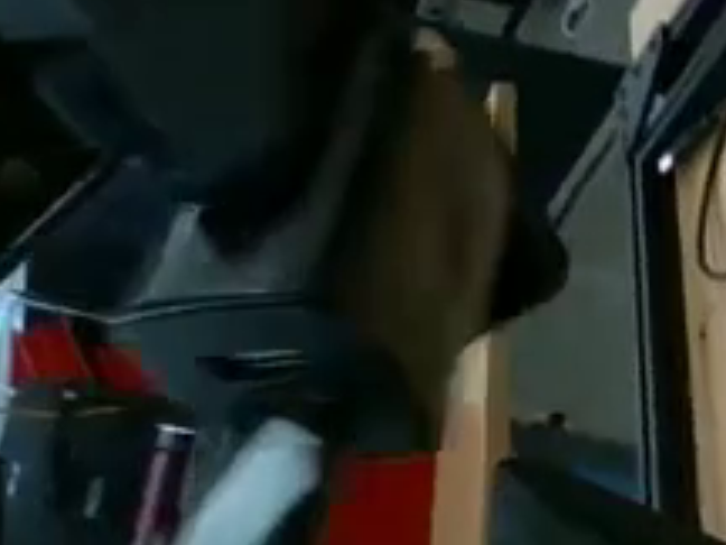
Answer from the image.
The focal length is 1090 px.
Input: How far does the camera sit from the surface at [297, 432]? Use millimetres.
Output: I'd estimate 121mm.
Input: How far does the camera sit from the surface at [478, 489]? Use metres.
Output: 1.083m or so.
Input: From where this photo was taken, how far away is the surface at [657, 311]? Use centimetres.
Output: Roughly 62.6cm from the viewpoint.
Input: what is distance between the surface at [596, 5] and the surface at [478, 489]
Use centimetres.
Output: approx 315.8cm
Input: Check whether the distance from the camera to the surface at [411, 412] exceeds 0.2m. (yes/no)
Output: No
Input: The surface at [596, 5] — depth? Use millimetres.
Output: Around 3962mm.
